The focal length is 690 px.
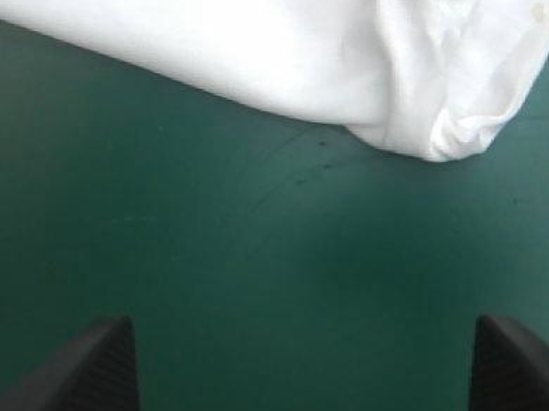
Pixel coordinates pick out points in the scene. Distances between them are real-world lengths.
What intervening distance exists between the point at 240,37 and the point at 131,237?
0.084 metres

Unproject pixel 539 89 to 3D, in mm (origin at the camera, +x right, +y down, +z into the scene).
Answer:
(87, -38, 227)

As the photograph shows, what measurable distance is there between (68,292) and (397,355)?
12.5 cm

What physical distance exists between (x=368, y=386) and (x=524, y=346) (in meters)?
0.148

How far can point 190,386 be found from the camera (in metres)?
0.260

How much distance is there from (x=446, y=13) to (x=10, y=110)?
6.44 inches

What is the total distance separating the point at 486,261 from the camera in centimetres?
23.4

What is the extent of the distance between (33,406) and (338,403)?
17.3 cm

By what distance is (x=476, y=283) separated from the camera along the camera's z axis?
0.236 metres

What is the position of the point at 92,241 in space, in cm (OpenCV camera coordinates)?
(-6.8, 1.3, 26.3)

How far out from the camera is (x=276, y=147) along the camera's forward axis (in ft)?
0.808

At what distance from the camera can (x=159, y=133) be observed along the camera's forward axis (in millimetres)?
254

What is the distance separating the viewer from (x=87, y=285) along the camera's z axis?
0.265m

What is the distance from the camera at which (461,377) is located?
239 millimetres

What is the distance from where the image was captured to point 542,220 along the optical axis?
0.230m

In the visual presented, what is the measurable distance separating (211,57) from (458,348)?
0.131 metres

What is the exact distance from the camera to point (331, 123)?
23.4 cm

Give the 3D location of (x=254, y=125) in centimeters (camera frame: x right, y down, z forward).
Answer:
(-0.7, -2.8, 24.7)
